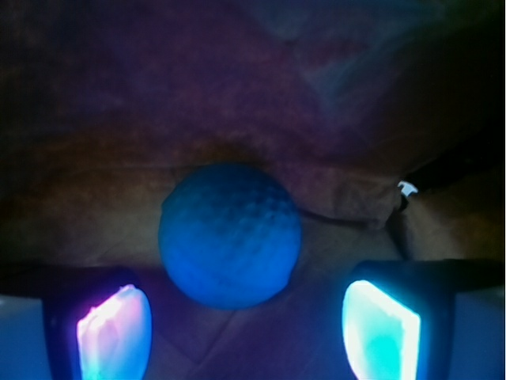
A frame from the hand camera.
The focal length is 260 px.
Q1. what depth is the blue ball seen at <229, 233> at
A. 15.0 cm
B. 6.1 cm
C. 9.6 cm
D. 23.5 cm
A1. B. 6.1 cm

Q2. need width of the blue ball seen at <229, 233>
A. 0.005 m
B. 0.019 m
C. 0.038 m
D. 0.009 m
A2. C. 0.038 m

